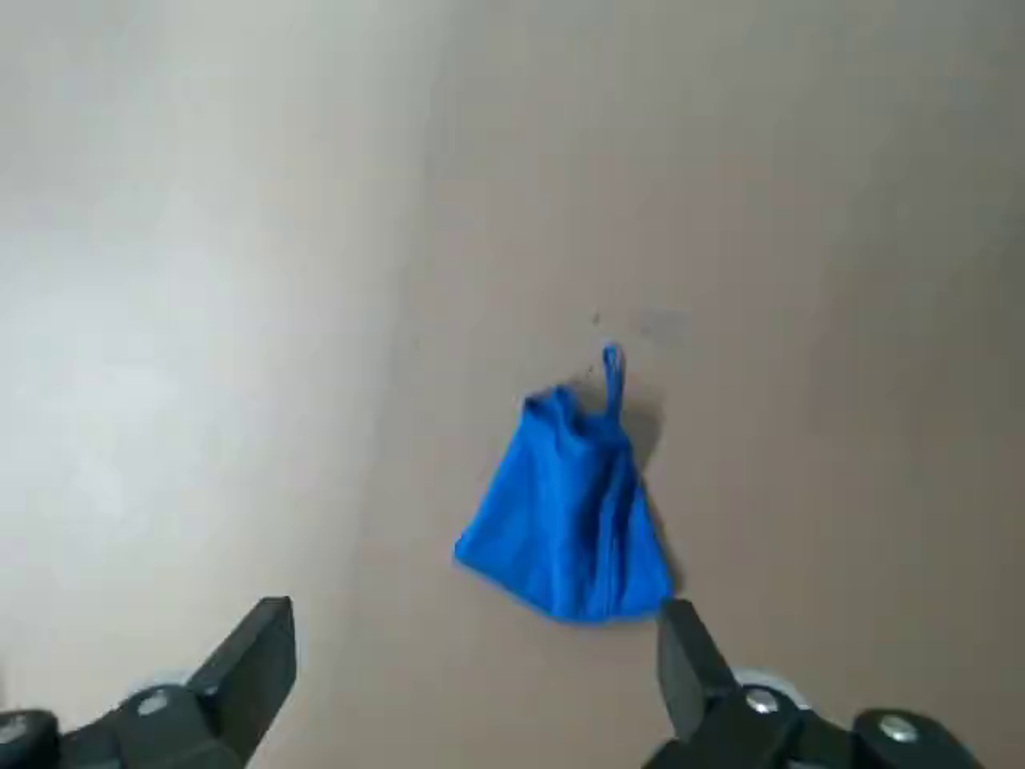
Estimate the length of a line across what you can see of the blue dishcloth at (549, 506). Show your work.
Actual size ≈ 16.0 cm
Endpoints: (526, 399), (575, 620)
Size in pixels = sqrt((575 - 526)^2 + (620 - 399)^2) = 226 px
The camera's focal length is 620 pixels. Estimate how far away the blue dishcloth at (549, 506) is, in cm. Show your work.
Depth = focal length * actual size / size in pixels = 620 * 16.0 / 226 = 43.9 cm
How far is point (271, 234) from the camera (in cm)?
40.6
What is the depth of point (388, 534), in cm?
43.7
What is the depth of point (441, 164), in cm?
39.9
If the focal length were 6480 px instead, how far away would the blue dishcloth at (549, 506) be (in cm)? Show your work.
Depth = focal length * actual size / size in pixels = 6480 * 16.0 / 226 = 458.8 cm
